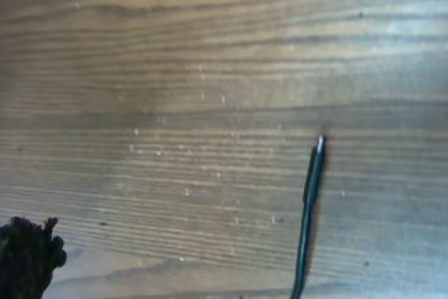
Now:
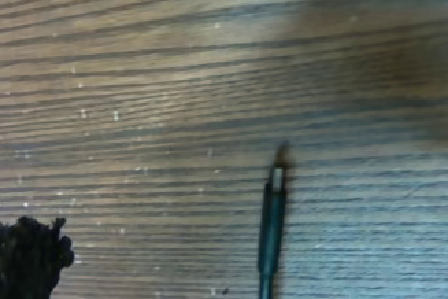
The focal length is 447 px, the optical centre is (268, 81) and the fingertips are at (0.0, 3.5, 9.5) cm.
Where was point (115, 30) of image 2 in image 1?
[228, 45]
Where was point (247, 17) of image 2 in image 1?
[309, 43]
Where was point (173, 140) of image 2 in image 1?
[257, 117]
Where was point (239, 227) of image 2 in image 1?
[293, 177]
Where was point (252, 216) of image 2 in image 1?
[302, 170]
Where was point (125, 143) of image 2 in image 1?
[226, 117]
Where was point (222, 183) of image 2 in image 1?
[285, 147]
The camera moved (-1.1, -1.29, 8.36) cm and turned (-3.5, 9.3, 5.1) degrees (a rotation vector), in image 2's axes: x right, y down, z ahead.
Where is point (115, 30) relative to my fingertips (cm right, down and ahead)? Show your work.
Match in image 1: (228, 45)
Lens distortion: small
Without the rotation = (228, 45) rotated by (3.5, -9.3, -5.1) degrees = (148, 23)
Parallax in x = 148 - 115 = 33 px
Pixels from centre = 148 - 268 = -120 px
Depth = (focal length · move right - pixels from centre · move ahead) / parallax = (447 · (-1.1) - (-120) · 8.36) / 33 = (-491.7 - (-1003.2)) / 33 = 511.5 / 33 = 15.5 cm
Right of the camera = (x - centre x) · depth / focal length = (115 - 268) · 15.5 / 447 = -5.3 cm
Down from the camera = (y - centre y) · depth / focal length = (30 - 81) · 15.5 / 447 = -1.8 cm
From the fingertips = (right, down, depth) - fingertips = (-5.3, -1.8, 15.5) - (0.0, 3.5, 9.5) = (-5.3, -5.3, 6.0) cm
Would closing now pinch that exact spot? no
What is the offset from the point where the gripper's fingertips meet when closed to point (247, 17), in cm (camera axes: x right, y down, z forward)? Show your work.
Match in image 1: (309, 43)
Lens distortion: small
Without the rotation = (309, 43) rotated by (3.5, -9.3, -5.1) degrees = (232, 15)
Parallax in x = 232 - 247 = -15 px
Pixels from centre = 232 - 268 = -36 px
Depth = (focal length · move right - pixels from centre · move ahead) / parallax = (447 · (-1.1) - (-36) · 8.36) / (-15) = (-491.7 - (-300.96)) / (-15) = -190.74 / (-15) = 12.7 cm
Right of the camera = (x - centre x) · depth / focal length = (247 - 268) · 12.7 / 447 = -0.6 cm
Down from the camera = (y - centre y) · depth / focal length = (17 - 81) · 12.7 / 447 = -1.8 cm
From the fingertips = (right, down, depth) - fingertips = (-0.6, -1.8, 12.7) - (0.0, 3.5, 9.5) = (-0.6, -5.3, 3.2) cm
Would closing now pinch that exact spot? no
